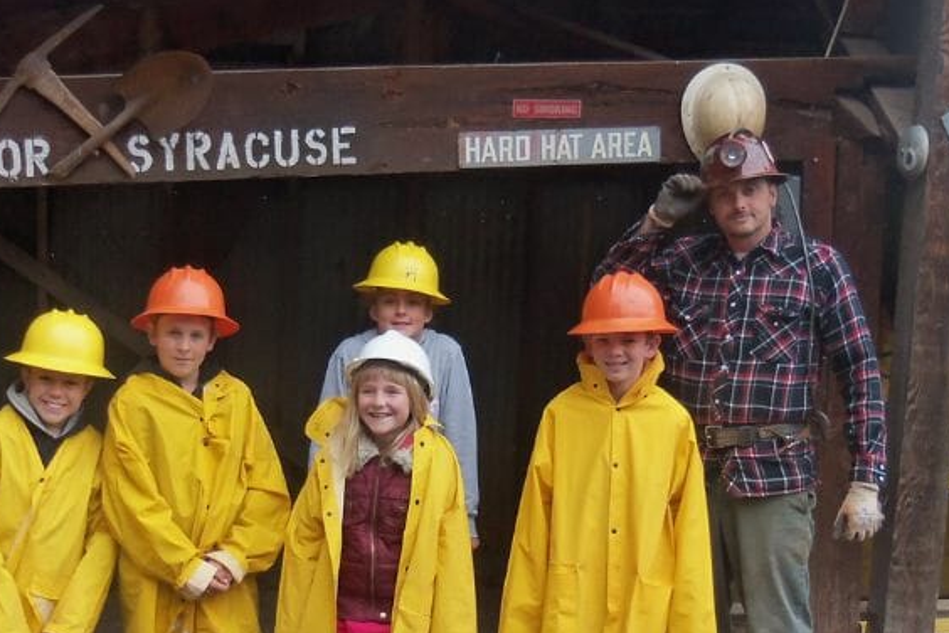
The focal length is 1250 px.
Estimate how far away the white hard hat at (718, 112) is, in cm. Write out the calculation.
Edge pixels: (703, 67), (703, 159)
True span ≈ 31.1 cm
Span in the image = 159 − 67 = 92 px
Distance = focal length × true span / span in the image = 1250 × 31.1 / 92 = 422.6 cm
